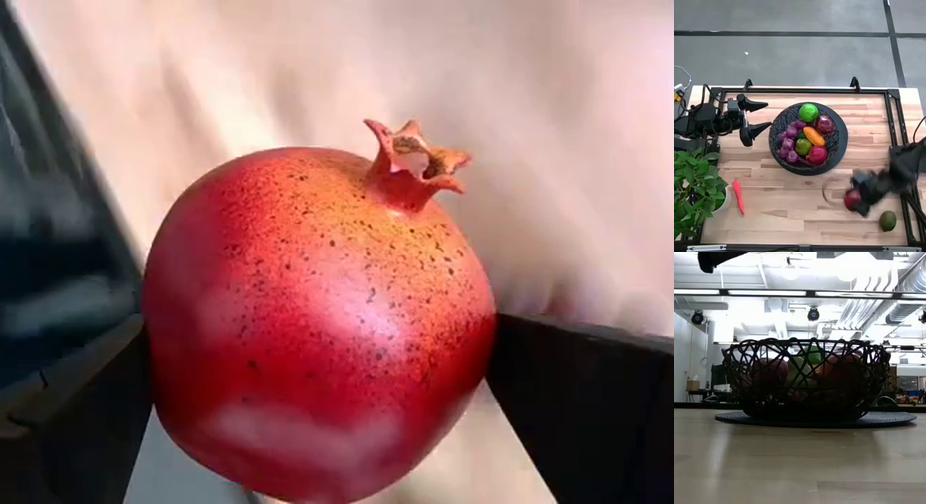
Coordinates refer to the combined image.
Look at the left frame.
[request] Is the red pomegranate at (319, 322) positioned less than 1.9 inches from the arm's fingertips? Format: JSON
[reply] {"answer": true}
